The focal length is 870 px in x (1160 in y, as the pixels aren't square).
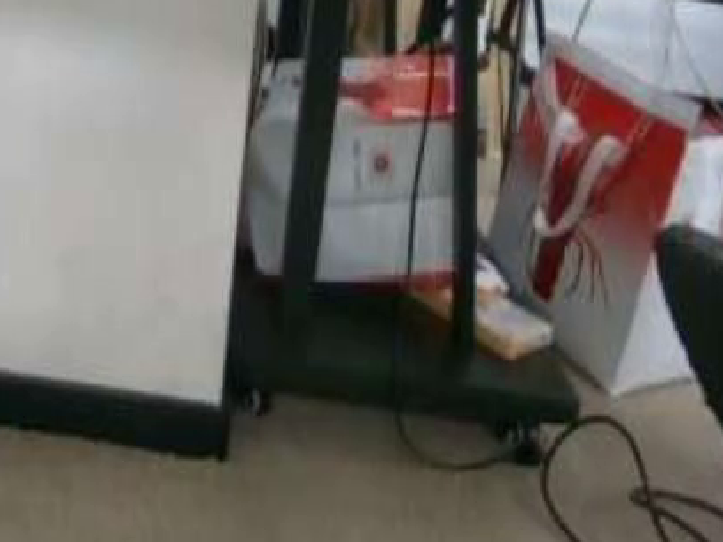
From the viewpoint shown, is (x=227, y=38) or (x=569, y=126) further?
(x=569, y=126)

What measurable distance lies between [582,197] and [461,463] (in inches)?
15.91

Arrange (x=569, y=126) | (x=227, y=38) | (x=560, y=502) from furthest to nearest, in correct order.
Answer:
(x=569, y=126) > (x=560, y=502) > (x=227, y=38)

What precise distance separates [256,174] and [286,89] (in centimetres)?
10.9

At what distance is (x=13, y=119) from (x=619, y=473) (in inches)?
30.87

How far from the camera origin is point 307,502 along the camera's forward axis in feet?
3.05

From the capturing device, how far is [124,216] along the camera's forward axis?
860 mm

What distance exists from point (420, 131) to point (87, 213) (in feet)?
1.36

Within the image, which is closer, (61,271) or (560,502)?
(61,271)

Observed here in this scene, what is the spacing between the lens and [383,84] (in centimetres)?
117.7

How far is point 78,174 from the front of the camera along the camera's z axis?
839 millimetres

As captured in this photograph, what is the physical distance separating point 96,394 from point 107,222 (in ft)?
0.48

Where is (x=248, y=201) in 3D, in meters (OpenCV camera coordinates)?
(-0.147, -0.067, 1.116)

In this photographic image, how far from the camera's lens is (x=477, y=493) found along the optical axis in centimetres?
101.8

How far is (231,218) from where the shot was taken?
878 millimetres

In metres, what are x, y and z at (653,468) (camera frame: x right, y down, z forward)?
(0.357, 0.184, 1.159)

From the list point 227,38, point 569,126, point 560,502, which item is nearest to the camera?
point 227,38

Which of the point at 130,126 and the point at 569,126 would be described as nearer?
the point at 130,126

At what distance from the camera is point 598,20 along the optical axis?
3.05 metres

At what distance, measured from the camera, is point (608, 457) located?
1146 millimetres

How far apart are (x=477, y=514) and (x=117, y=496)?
0.39 meters

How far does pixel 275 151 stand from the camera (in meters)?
1.06

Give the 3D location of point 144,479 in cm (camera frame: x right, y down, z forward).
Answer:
(-22.7, 16.4, 89.0)
